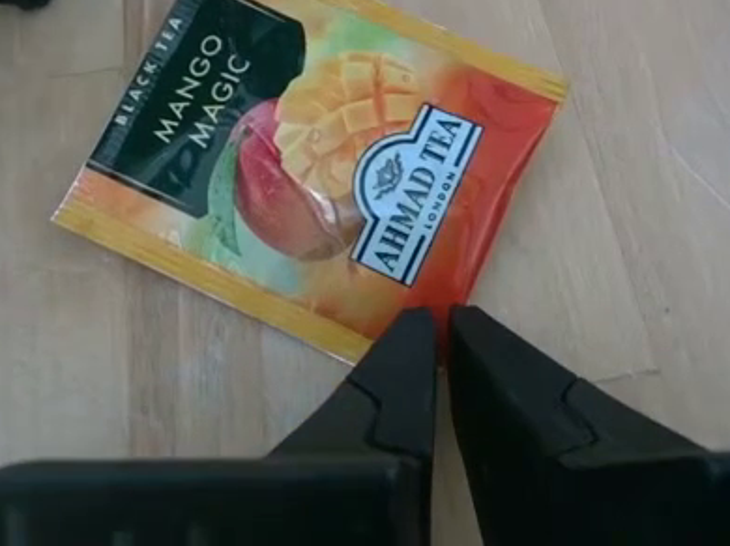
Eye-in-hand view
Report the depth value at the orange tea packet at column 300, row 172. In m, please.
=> approximately 0.102 m
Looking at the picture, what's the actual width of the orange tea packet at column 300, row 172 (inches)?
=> approximately 2.6 in
